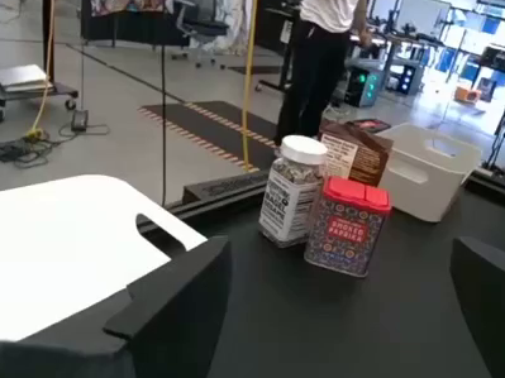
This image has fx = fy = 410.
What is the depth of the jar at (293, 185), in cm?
41.0
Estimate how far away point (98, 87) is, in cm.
353.8
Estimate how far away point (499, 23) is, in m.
4.00
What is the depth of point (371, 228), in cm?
38.0
